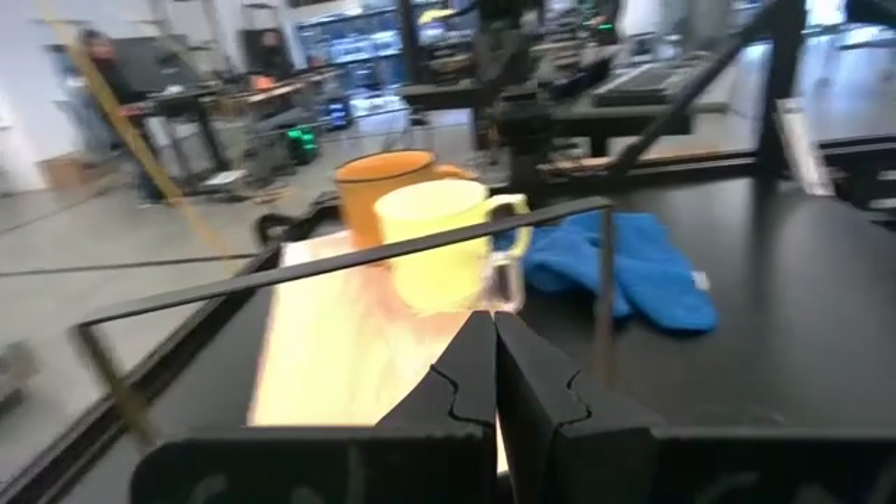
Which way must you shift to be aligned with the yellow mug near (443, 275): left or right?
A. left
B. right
A
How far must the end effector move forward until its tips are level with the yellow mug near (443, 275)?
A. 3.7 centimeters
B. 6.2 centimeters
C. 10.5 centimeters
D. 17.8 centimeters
D
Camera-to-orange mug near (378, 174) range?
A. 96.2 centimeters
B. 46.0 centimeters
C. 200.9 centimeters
B
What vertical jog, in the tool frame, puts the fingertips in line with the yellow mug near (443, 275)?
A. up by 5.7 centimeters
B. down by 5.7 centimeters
B
